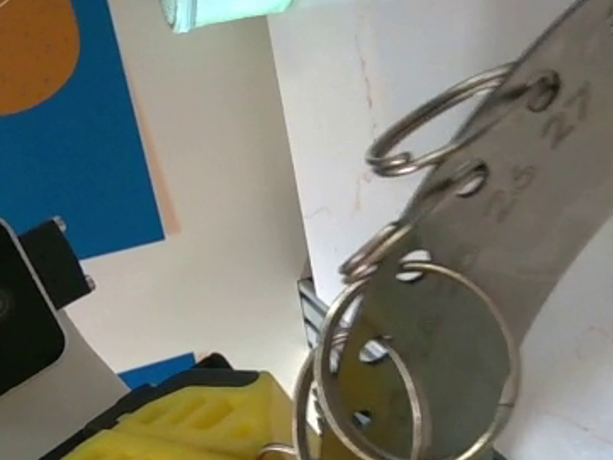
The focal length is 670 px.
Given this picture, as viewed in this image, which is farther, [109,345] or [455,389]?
[109,345]

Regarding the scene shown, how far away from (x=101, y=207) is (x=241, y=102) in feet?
0.543

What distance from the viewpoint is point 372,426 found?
0.089 meters

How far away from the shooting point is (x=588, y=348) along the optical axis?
0.270m

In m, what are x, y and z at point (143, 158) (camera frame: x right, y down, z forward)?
(-0.152, -0.066, 0.625)

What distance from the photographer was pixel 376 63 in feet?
1.321

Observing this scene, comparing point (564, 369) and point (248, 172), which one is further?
point (248, 172)

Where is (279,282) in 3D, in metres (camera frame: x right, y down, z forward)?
(-0.028, 0.055, 0.690)

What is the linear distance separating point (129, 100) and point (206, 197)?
0.113 m

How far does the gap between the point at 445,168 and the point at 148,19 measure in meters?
0.576

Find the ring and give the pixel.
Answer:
(598, 148)

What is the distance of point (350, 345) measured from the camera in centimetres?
8.7

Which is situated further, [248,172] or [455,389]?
[248,172]

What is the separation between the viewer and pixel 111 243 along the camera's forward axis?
0.629 metres

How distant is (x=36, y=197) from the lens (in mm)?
601

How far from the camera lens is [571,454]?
299 mm

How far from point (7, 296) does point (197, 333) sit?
20.27 inches

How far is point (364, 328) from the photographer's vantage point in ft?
0.288
